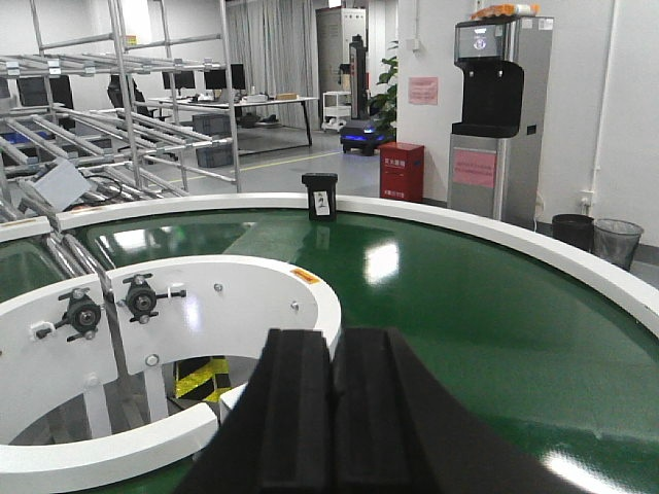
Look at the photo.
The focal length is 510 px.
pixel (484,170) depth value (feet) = 10
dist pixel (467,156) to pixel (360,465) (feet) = 10
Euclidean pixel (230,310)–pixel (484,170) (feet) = 8
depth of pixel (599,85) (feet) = 9
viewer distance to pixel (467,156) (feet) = 10
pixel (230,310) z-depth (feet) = 4
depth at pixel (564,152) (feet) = 10
